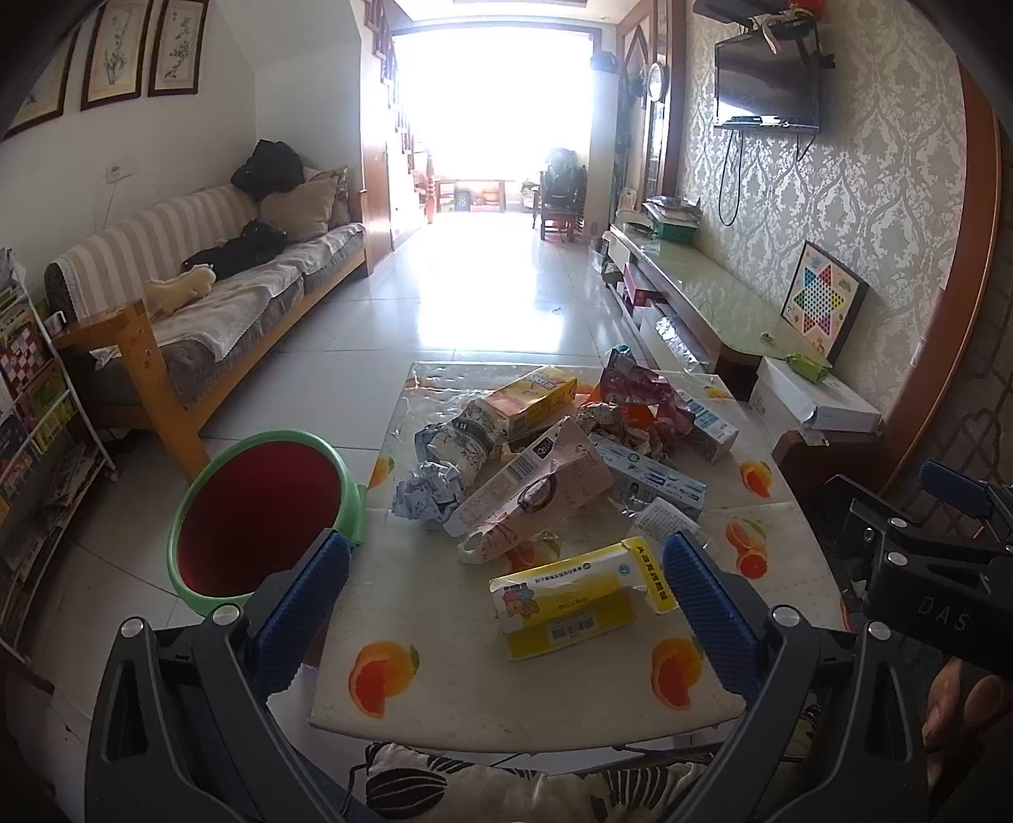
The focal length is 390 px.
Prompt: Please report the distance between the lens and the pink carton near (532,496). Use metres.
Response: ~0.332 m.

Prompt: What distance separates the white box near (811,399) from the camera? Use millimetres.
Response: ~633 mm.

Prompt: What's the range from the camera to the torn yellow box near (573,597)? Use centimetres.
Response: ~27.1 cm.

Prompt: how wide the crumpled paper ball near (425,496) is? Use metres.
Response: ~0.066 m.

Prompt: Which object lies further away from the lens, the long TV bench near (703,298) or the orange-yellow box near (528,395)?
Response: The long TV bench.

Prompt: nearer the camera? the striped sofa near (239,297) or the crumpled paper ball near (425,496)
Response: The crumpled paper ball.

